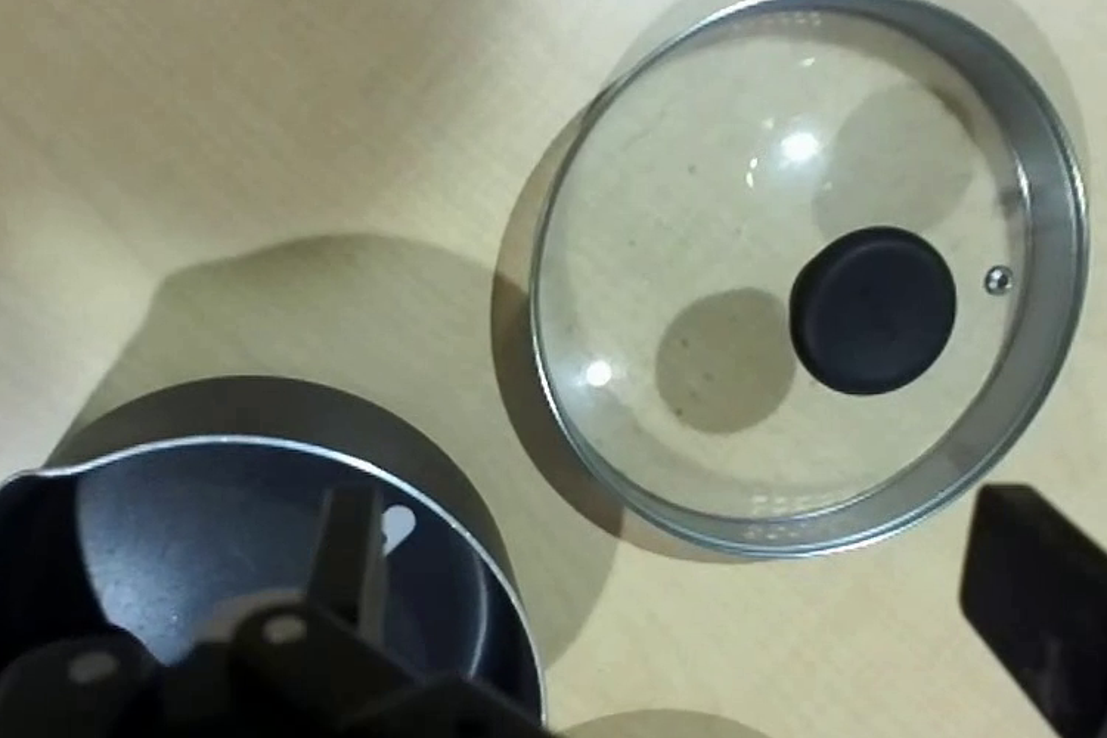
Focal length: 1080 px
Compare the lid at [784, 220] with the black knob at [874, 310]: which one is closer to the camera? Answer: The black knob
How wide does the hand have to open to take the black knob at [874, 310]? Round it. Answer: Roughly 5 cm
I want to know how far the black knob at [874, 310] is from the lid at [784, 220]. Round it. Answer: Roughly 8 cm
